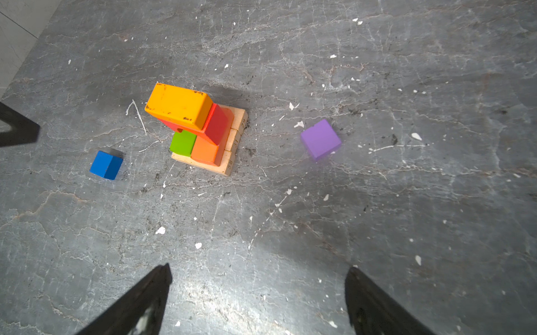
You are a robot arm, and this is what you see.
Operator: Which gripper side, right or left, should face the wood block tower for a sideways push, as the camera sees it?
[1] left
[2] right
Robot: [1]
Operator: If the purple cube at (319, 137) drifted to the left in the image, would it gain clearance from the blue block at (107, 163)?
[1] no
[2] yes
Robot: [1]
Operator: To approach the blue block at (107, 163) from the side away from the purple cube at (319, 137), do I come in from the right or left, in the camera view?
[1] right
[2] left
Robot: [2]
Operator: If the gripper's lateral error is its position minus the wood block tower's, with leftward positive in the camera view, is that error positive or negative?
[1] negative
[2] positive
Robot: [1]
